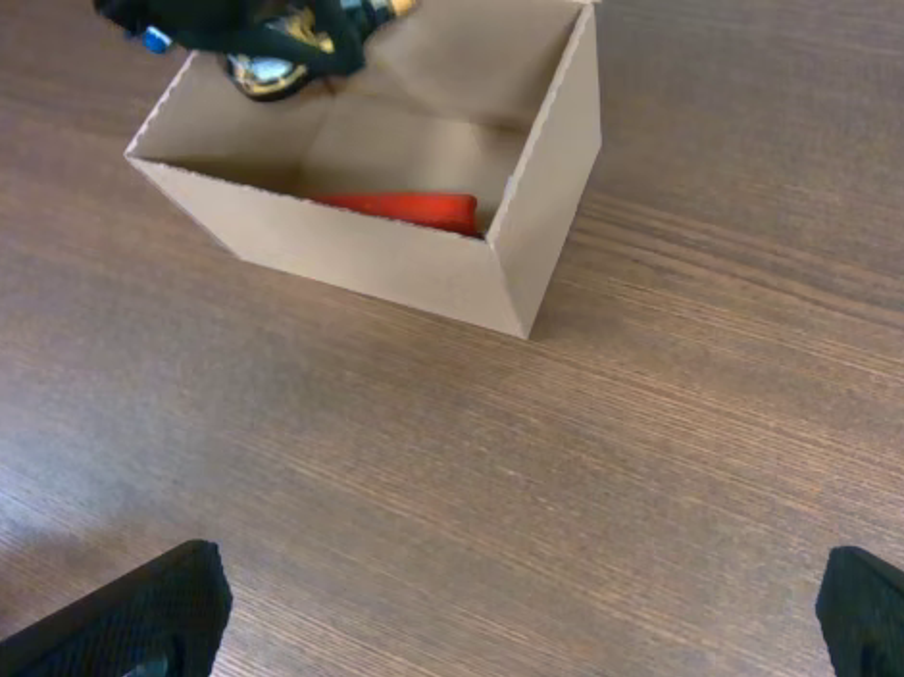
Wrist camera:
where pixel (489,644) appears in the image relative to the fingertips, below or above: Below.
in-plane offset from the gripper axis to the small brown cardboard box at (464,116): Left: 4.1 cm and up: 3.9 cm.
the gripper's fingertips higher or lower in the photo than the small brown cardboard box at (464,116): Lower.
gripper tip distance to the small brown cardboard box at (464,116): 35.2 cm.
